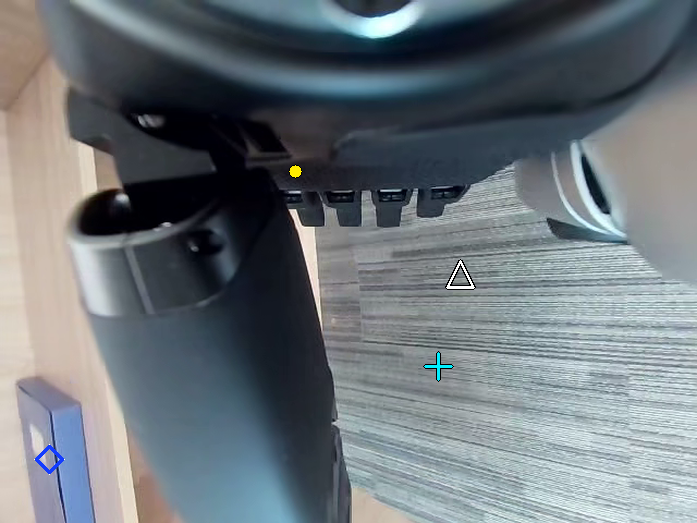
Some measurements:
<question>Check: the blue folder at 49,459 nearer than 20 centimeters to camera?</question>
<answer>no</answer>
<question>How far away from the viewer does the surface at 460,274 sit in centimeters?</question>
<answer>Around 64.0 centimeters.</answer>
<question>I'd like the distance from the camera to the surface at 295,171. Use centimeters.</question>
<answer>About 7.0 centimeters.</answer>
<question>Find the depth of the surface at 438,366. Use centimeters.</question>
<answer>It's roughly 67.7 centimeters from the lens.</answer>
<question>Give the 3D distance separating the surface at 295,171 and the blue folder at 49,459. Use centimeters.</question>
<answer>Approximately 72.0 centimeters.</answer>
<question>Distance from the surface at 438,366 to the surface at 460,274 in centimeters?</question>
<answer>It's about 19.7 centimeters.</answer>
